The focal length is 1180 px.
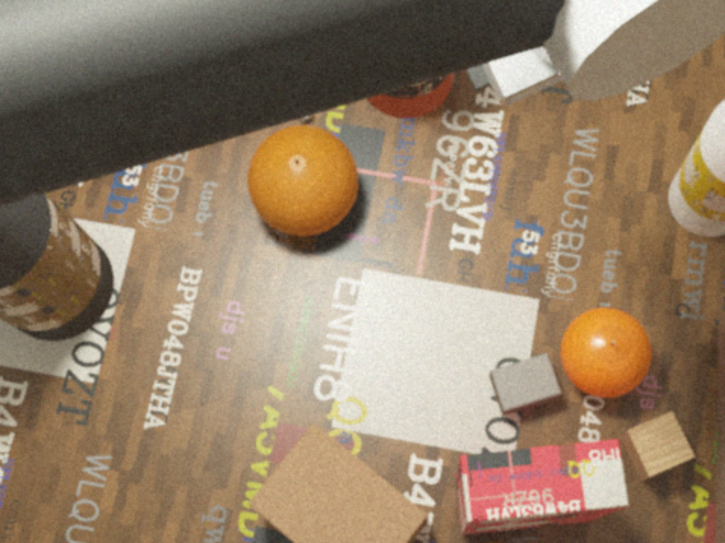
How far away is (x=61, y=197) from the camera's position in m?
0.94

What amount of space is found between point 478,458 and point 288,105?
355 mm

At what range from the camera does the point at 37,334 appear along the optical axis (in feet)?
2.90

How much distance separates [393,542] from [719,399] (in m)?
0.27

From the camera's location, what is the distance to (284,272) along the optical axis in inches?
35.86

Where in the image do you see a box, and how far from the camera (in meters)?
[338, 511], 0.787 meters

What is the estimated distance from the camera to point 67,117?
35.5 centimetres

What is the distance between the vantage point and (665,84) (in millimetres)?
931

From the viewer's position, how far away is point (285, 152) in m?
0.85

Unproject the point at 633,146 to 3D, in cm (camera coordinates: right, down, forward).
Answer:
(21.2, -9.8, 92.0)

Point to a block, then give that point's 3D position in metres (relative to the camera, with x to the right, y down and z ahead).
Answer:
(525, 384), at (0.118, 0.081, 0.852)

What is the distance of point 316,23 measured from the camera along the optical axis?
37.0cm

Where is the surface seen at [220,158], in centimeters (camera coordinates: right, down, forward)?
(-11.2, -9.0, 93.8)

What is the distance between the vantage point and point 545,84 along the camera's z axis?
55.8 centimetres
